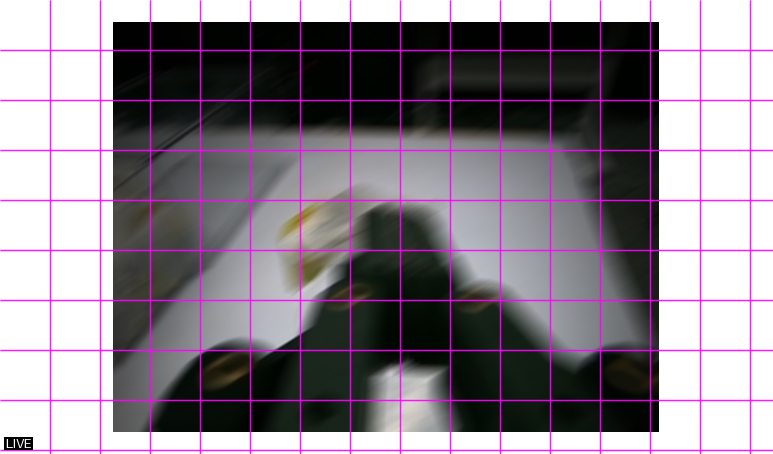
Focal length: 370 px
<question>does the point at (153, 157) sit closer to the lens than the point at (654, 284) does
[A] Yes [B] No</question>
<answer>A</answer>
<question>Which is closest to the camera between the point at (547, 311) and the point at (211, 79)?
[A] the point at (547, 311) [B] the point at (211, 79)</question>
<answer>A</answer>
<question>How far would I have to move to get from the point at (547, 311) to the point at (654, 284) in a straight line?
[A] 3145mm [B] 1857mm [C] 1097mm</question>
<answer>C</answer>
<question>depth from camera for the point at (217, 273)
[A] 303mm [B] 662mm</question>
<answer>A</answer>
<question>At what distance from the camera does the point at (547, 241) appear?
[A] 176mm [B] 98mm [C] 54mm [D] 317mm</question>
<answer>D</answer>
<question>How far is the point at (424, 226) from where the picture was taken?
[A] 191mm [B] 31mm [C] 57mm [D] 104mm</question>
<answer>D</answer>
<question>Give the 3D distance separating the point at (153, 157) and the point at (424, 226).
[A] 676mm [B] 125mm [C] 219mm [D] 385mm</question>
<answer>C</answer>
